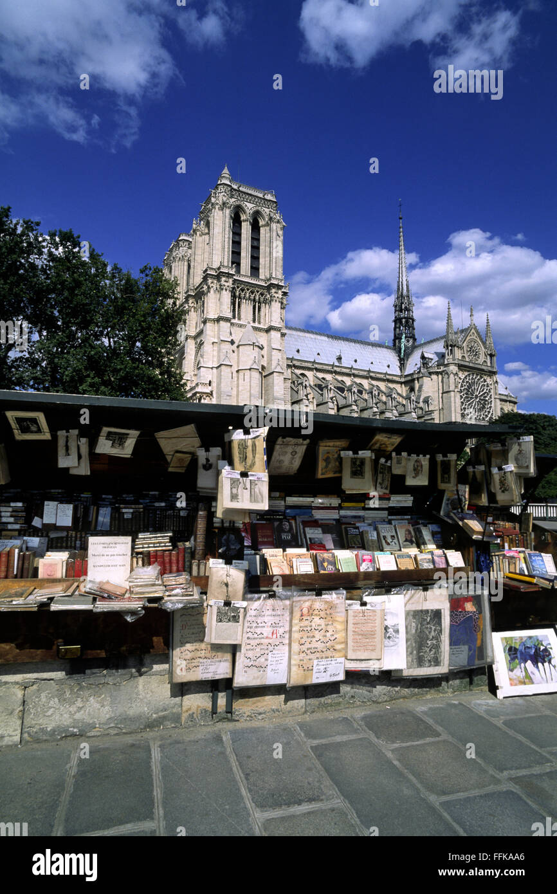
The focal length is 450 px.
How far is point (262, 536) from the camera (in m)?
5.703
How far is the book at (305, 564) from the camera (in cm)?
543.0
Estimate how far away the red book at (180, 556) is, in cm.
527.3
